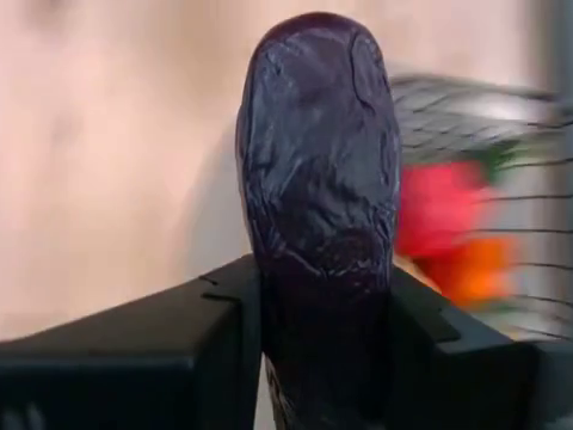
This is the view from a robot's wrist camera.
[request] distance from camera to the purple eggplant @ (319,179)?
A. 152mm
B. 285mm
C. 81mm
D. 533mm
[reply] C
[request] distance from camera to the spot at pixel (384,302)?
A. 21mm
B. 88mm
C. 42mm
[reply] B
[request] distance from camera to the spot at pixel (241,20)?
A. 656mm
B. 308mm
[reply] B
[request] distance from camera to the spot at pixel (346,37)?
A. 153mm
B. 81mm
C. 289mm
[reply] B
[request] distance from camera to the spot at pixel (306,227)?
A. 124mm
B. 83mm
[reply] B
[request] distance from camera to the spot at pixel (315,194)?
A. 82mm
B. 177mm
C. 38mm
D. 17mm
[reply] A
